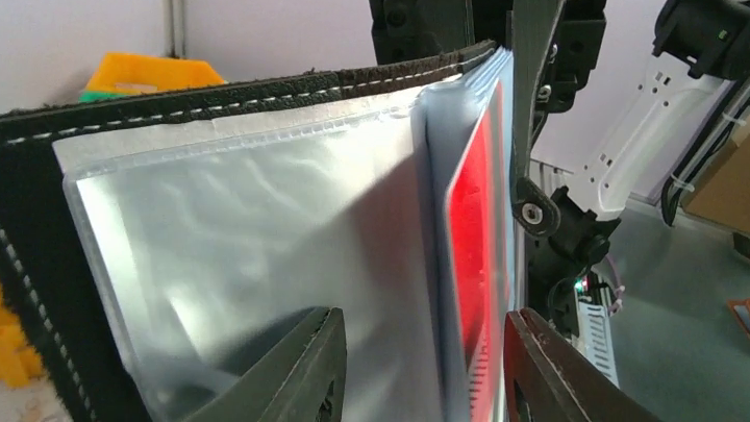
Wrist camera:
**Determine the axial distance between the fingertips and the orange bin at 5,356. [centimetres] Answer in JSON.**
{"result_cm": 18.2}

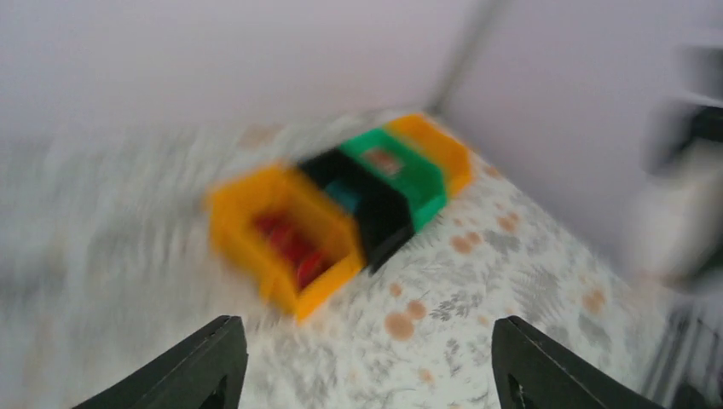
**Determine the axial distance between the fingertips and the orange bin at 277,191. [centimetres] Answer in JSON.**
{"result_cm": 38.9}

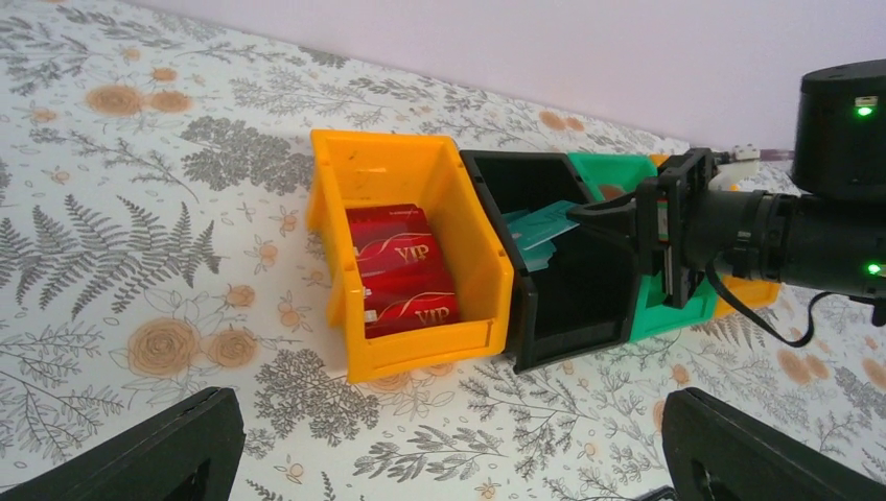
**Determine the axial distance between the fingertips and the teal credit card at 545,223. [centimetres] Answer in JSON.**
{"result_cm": 30.7}

